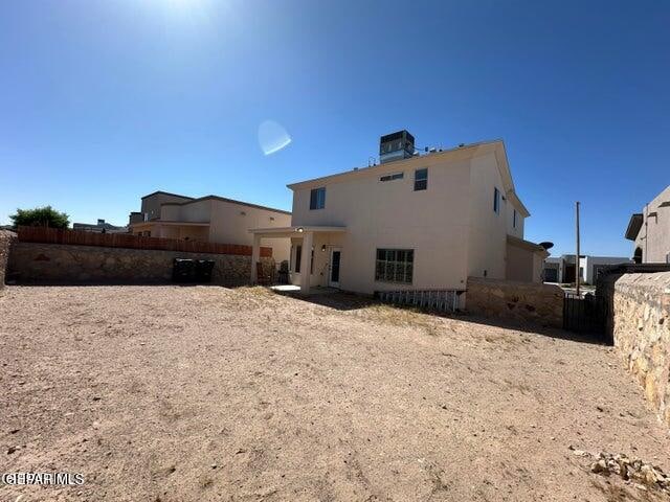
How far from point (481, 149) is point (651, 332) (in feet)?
30.5

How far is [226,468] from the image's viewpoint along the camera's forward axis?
2604 millimetres

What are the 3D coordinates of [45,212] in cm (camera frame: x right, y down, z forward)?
(-2538, -335, 2758)

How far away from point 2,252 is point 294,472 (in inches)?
504

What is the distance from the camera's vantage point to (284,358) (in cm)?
549

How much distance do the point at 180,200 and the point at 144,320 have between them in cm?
2477

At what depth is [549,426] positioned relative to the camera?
3.64 metres

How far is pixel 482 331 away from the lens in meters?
8.90

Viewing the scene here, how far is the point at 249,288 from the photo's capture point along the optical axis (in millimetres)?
15125

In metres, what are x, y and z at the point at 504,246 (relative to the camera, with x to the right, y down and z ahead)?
(9.10, -0.25, 16.92)

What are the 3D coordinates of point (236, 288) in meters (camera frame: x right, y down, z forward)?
(-4.81, 1.81, 15.30)

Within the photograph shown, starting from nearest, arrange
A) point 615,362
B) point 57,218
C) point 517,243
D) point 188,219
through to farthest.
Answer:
point 615,362
point 517,243
point 188,219
point 57,218

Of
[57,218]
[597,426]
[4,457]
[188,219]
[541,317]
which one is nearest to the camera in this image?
[4,457]

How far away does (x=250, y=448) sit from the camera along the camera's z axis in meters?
2.89

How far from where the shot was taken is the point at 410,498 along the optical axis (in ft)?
7.85

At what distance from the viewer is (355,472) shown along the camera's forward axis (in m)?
2.65

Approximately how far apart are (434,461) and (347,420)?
993mm

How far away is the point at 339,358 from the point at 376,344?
4.34ft

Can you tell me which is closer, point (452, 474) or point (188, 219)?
point (452, 474)

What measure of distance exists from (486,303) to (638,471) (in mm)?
8901

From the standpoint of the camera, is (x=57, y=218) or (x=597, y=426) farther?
(x=57, y=218)

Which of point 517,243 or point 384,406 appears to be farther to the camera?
point 517,243

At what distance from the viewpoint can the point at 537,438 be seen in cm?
335
